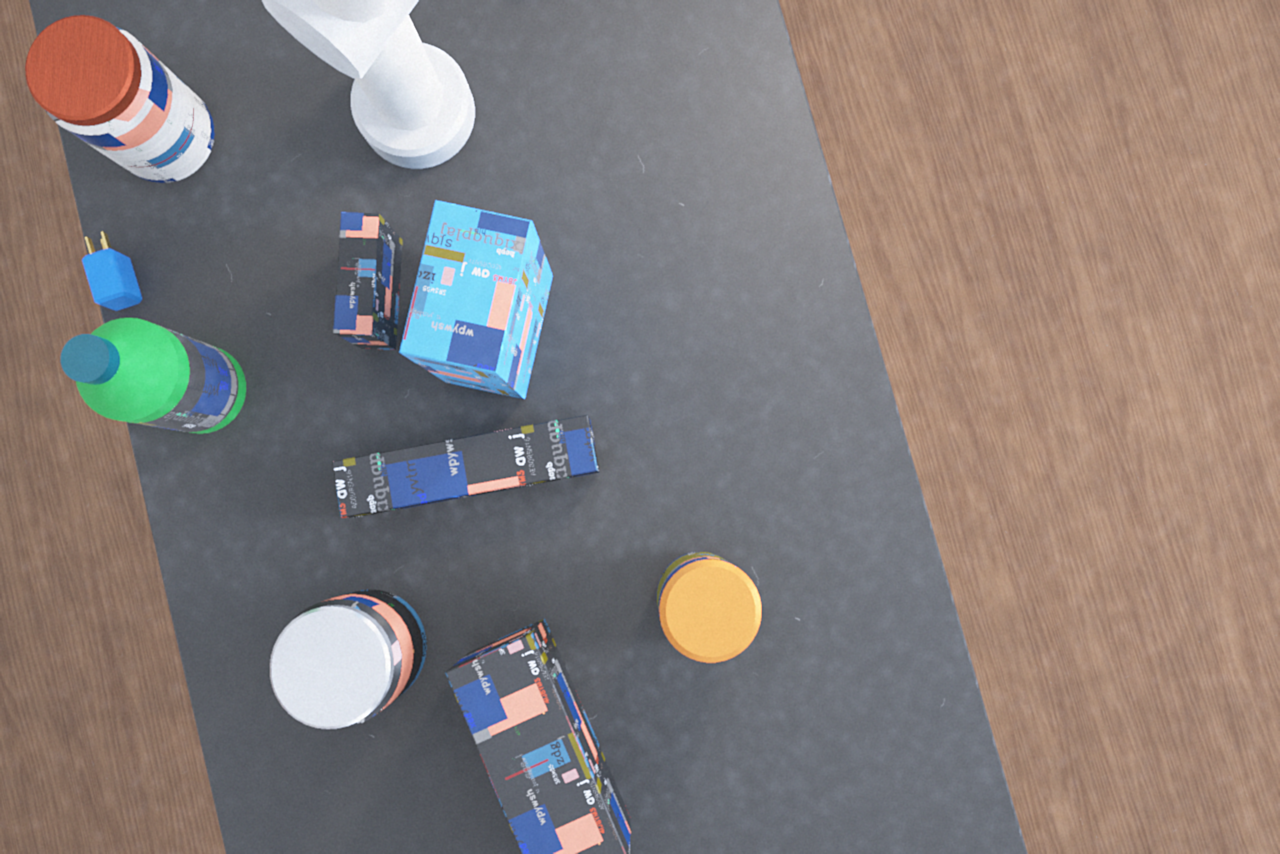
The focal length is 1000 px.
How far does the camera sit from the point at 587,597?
2.520ft

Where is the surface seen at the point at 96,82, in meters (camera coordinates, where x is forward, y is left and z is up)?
(0.668, 0.362, 0.229)

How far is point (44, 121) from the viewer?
143.2 cm

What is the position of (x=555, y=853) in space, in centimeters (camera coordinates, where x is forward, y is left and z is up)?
(66.3, 5.6, -28.2)

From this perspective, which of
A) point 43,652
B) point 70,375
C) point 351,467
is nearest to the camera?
point 70,375

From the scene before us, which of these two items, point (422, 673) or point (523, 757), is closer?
point (523, 757)

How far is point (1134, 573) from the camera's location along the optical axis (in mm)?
1382

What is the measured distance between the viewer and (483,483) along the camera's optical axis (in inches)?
28.94

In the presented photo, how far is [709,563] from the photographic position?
65.1 centimetres

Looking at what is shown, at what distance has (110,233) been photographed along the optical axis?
0.791 metres

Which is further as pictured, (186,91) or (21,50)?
(21,50)

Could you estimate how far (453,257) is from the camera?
0.633m

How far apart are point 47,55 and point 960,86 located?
117.2 cm

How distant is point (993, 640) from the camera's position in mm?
1374

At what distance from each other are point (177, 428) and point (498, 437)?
233 mm

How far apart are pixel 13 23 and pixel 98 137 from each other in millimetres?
995

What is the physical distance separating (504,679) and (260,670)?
0.219 metres
